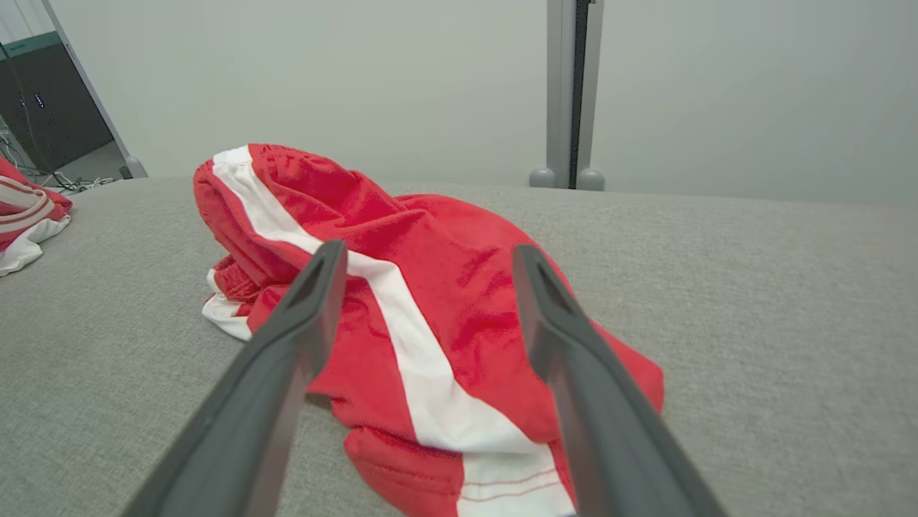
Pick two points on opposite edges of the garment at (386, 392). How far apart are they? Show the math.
Real size: about 17.6 cm
Edge pixels: (349, 171), (407, 513)
Apparent size = sqrt((407 - 349)^2 + (513 - 171)^2) = 347 px
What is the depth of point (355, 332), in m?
0.211
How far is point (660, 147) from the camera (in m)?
0.566
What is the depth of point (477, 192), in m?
0.379
